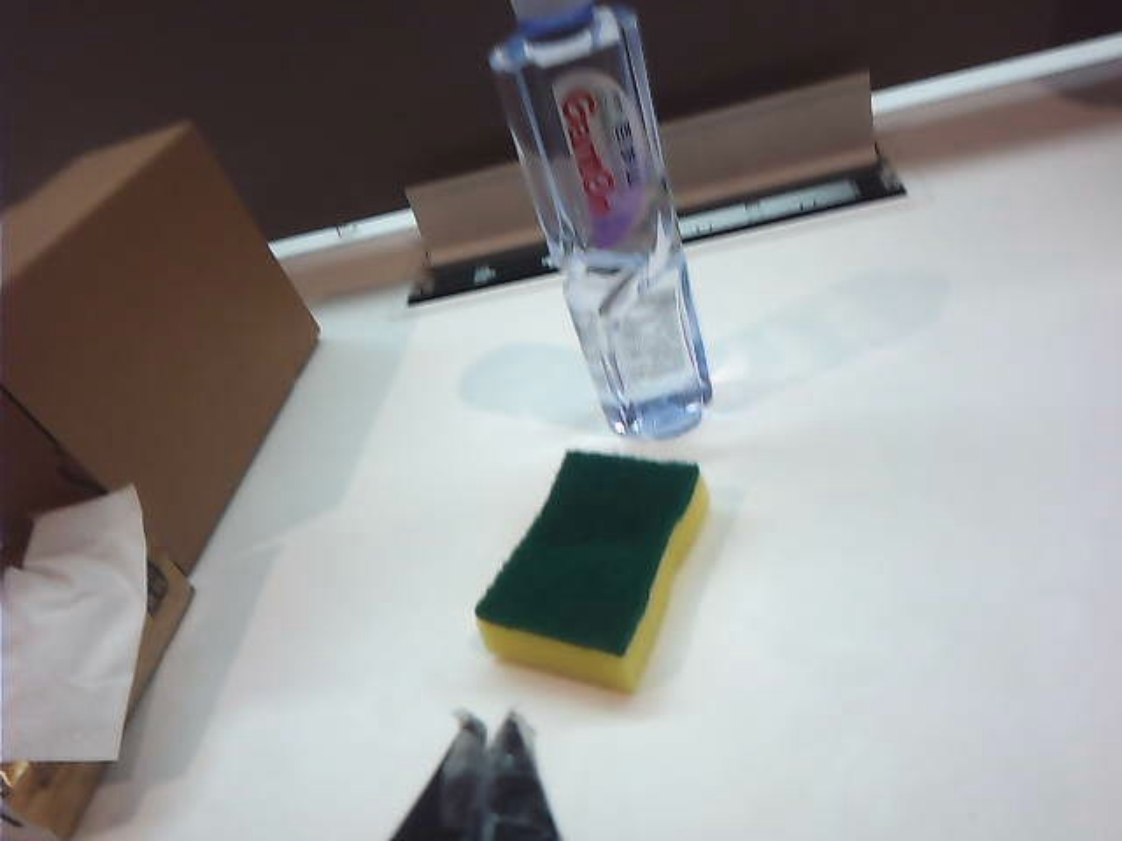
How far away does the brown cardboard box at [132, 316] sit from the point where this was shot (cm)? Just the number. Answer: 43.2
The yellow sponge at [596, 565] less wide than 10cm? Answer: Yes
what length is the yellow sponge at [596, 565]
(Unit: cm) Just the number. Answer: 10.5
